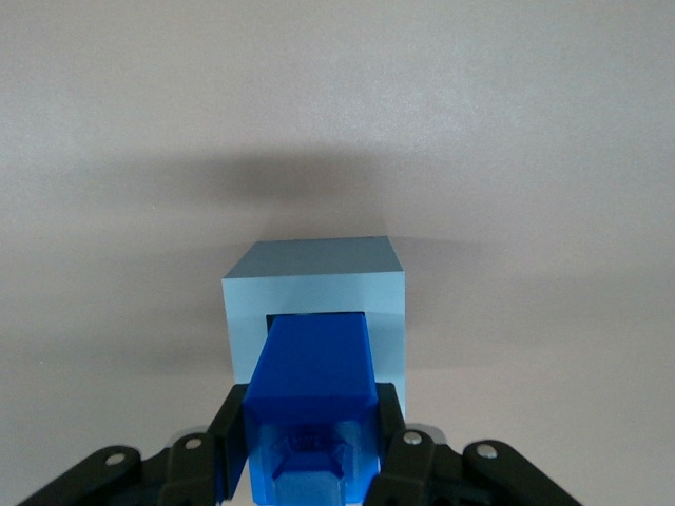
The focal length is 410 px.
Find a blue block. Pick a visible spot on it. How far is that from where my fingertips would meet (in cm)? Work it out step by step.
Where the fingertips would meet: at (316, 393), depth ≈ 15.5 cm
Blue block: at (310, 401), depth ≈ 12.9 cm
Ahead = object depth - fingertip depth = 12.9 - 15.5 = -2.6 cm
Right of the fingertips ≈ 0.0 cm
Down from the fingertips ≈ -0.6 cm
Distance = sqrt(ahead^2 + right^2 + down^2) = sqrt((-2.6)^2 + 0.0^2 + (-0.6)^2) = 2.7 cm
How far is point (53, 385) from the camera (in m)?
0.304
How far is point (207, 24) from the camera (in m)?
0.241
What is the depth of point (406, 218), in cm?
27.1
